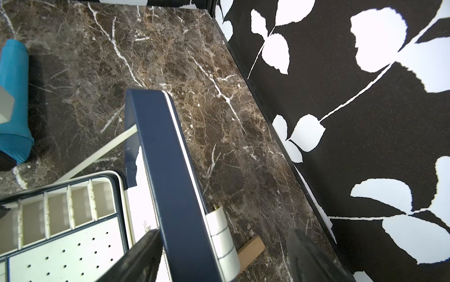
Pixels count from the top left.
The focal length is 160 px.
Q: Sideways move to line up with the small wooden block, please.
A: 2.2 inches right.
Q: In the tool frame, what's the up/down move from the current aim to the small wooden block?
A: 8.0 inches down.
Q: How far away from the viewer does the small wooden block sit?
A: About 11.5 inches.
